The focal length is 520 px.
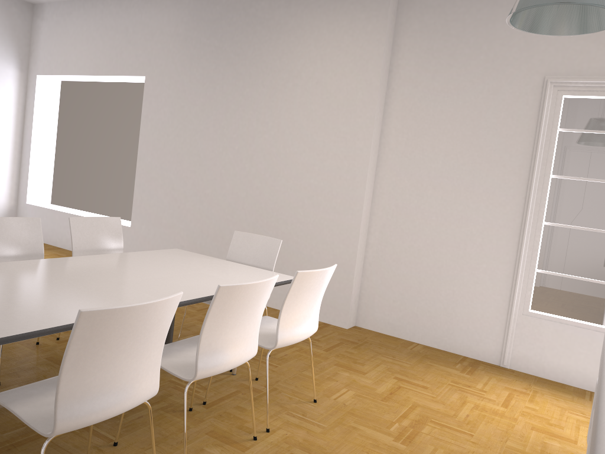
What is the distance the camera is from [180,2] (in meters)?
6.32

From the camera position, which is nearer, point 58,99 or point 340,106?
point 340,106

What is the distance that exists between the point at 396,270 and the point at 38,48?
629 centimetres

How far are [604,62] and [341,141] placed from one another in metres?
2.32

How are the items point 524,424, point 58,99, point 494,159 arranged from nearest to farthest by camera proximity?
point 524,424 < point 494,159 < point 58,99

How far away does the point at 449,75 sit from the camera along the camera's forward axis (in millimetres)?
4839

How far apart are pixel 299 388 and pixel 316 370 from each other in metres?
0.39

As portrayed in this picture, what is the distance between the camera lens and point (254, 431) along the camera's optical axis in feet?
9.30

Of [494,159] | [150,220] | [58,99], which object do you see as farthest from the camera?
[58,99]

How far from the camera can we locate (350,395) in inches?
141

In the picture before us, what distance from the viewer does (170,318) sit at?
83.6 inches

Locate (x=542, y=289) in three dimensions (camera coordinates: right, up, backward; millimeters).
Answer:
(2057, -633, -4487)

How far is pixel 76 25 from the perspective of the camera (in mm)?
7329

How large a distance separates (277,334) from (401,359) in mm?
1889

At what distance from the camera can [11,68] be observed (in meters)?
7.71

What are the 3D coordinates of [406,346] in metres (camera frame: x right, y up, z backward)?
(0.97, -1.21, -4.87)

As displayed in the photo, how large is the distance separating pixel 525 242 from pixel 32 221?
390 centimetres

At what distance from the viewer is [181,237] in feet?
20.7

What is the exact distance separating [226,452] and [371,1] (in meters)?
4.17

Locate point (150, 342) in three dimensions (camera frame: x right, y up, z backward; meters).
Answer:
(-0.60, -0.50, -2.07)

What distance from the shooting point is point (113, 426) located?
9.19 ft

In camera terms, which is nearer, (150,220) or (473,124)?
(473,124)

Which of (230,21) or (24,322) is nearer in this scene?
(24,322)
